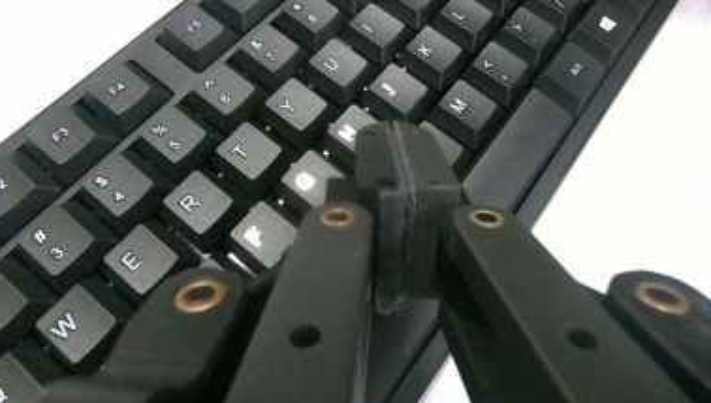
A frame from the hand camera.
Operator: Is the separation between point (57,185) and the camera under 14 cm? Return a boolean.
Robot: True
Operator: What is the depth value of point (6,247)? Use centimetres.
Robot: 10.2 cm
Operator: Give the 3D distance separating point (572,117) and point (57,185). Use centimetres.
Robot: 14.9 cm
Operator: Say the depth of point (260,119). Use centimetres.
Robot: 11.8 cm
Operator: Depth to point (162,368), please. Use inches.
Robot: 1.9 in
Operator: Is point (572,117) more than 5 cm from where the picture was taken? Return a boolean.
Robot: True
